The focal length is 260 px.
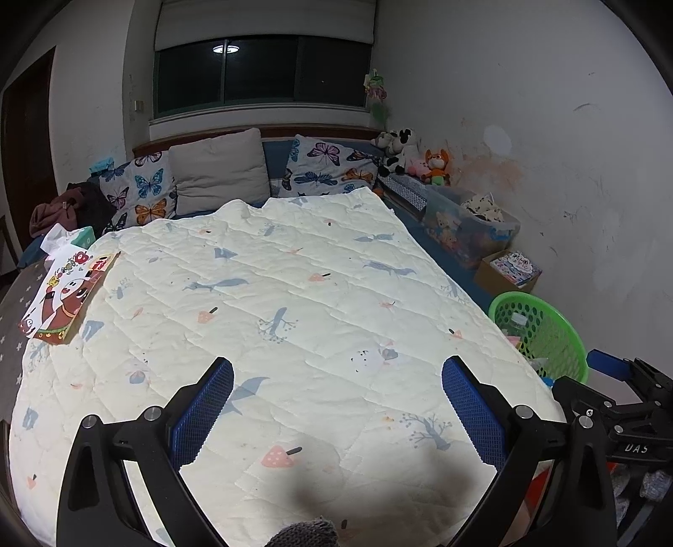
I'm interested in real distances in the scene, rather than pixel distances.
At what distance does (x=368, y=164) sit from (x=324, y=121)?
2.904ft

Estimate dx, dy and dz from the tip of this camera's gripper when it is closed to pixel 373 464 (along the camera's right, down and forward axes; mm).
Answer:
(34, 125, 60)

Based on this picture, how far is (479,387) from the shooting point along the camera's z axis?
3.13 inches

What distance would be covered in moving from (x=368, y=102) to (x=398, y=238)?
2241mm

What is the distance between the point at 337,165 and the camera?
1.499m

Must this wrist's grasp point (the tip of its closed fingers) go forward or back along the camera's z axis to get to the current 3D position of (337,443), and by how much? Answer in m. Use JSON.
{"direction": "forward", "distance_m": 0.076}

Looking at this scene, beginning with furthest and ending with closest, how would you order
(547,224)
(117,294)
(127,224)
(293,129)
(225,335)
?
(293,129), (127,224), (547,224), (117,294), (225,335)

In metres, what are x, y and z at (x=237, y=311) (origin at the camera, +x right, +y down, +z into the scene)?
(-0.131, 0.033, 0.328)

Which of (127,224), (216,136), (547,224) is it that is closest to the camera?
(547,224)

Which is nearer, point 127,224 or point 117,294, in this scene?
point 117,294

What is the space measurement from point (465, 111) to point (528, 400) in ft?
4.832

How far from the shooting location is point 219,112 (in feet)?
5.533

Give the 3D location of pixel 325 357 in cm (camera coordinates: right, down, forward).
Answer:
(-1.1, 8.0, 28.5)

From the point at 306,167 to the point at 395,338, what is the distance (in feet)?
4.661

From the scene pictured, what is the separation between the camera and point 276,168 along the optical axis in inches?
59.25

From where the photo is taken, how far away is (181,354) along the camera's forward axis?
263mm

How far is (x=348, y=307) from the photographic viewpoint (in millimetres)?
352

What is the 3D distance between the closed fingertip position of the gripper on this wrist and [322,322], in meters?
0.196

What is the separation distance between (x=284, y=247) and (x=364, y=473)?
38.6 cm

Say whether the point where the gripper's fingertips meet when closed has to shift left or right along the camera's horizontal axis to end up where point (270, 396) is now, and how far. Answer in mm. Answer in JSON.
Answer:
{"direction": "left", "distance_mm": 66}

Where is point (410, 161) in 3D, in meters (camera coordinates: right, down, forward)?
(0.479, -0.796, 1.468)

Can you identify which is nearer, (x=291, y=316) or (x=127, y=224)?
(x=291, y=316)

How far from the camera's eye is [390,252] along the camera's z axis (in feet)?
1.560

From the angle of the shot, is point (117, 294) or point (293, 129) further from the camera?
point (293, 129)

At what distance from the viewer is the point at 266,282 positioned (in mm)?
379

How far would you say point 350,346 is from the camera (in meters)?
0.300

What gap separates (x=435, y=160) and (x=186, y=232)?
1.404 metres
